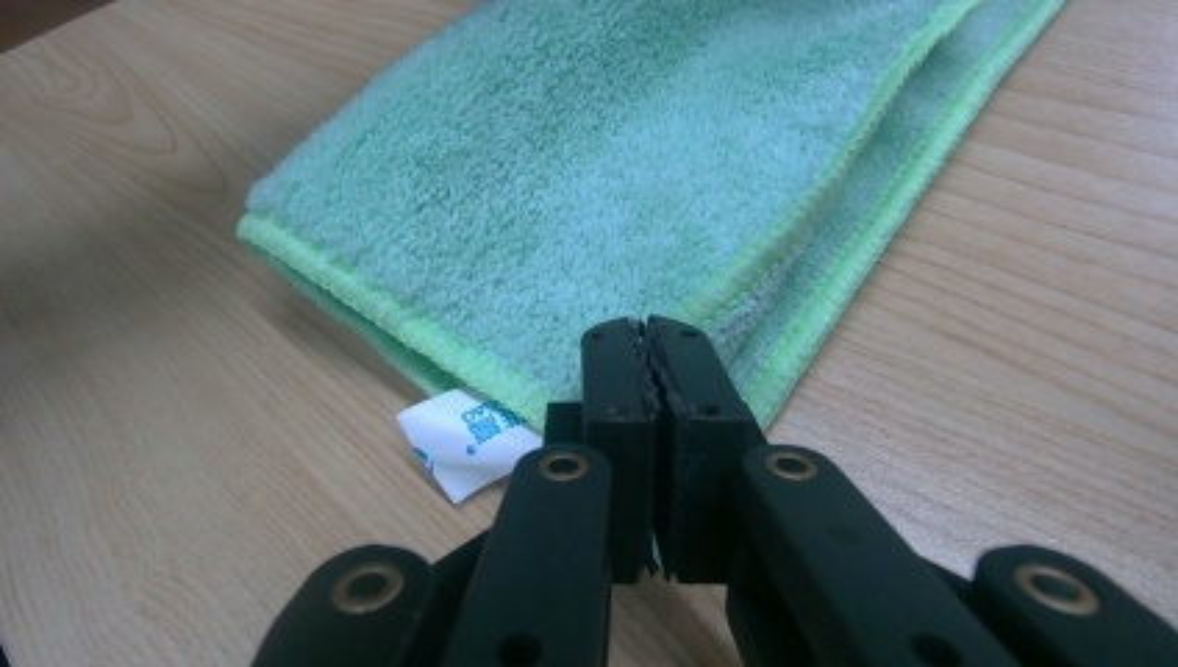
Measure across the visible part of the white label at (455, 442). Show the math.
True size ≈ 1.5 cm
Edges: (427, 463), (499, 412)
Size in the image = sqrt((499 - 427)^2 + (463 - 412)^2) = 88 px
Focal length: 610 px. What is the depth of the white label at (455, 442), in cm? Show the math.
Distance from the camera = focal length * true size / size in the image = 610 * 1.5 / 88 = 10.4 cm
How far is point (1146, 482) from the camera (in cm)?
9.5
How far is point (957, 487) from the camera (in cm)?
9.9
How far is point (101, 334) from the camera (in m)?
0.161
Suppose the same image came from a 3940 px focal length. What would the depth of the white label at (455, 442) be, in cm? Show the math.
Distance from the camera = focal length * true size / size in the image = 3940 * 1.5 / 88 = 67.2 cm
